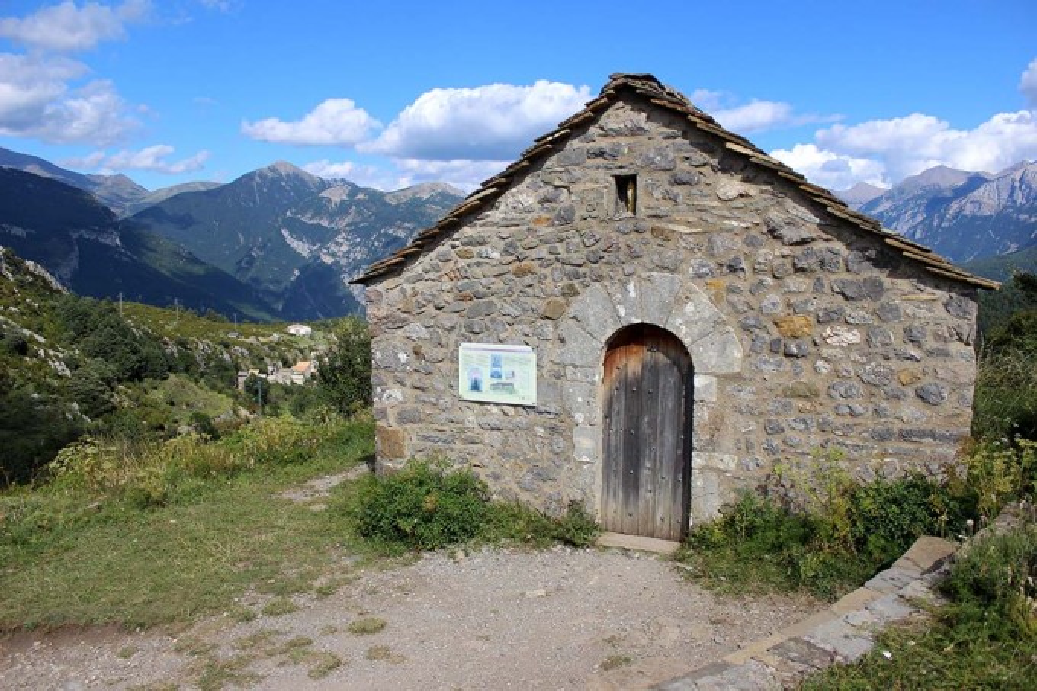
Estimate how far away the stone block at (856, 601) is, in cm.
445.7
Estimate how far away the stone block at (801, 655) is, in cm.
376.0
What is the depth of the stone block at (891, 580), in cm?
474.6
